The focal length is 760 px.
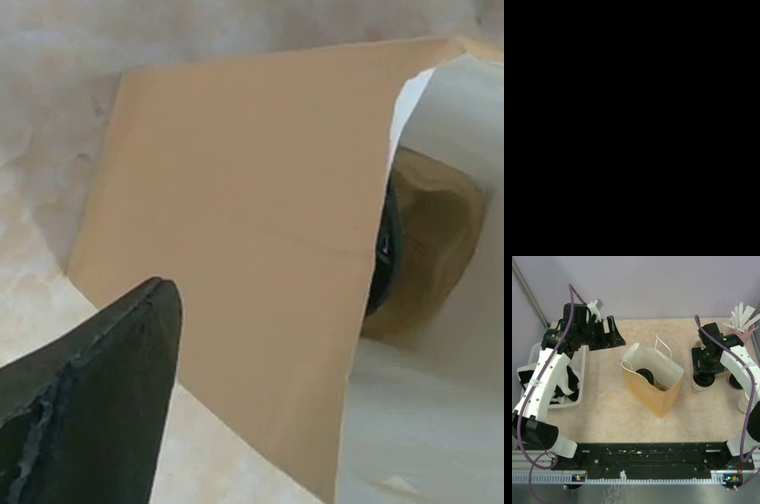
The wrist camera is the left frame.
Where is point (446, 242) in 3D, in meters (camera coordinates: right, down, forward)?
(0.117, -0.006, 0.446)

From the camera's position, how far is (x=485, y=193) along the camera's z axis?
434mm

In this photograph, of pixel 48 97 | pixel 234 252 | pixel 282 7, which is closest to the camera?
pixel 234 252

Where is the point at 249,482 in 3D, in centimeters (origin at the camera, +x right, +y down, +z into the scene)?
(0.0, 13.7, 47.1)

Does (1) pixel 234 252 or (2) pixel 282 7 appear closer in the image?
(1) pixel 234 252

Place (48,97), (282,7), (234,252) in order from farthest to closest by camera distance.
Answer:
(282,7)
(48,97)
(234,252)

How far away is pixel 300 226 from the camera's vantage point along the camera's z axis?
0.660 feet

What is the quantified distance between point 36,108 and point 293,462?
26.3 cm

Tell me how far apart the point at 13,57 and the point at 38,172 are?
5.6 cm

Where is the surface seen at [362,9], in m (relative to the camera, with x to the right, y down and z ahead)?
(0.068, -0.149, 0.455)

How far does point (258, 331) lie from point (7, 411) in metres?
0.127

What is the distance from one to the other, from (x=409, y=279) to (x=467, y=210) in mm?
56

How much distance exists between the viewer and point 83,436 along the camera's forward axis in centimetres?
10.4

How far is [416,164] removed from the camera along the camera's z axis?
41.9 centimetres

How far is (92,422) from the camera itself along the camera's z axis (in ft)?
0.351

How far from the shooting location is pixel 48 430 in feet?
0.304

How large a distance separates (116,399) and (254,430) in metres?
0.090

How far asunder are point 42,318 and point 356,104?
0.262 meters

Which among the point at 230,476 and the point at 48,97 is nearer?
the point at 48,97

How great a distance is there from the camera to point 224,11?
0.418 metres

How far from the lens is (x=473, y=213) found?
0.439 meters

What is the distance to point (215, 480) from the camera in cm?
46.1
